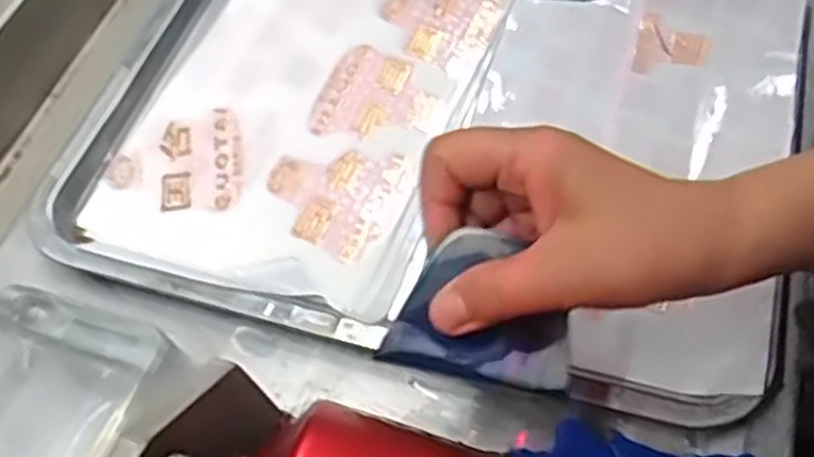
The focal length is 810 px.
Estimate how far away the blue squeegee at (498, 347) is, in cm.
31.6
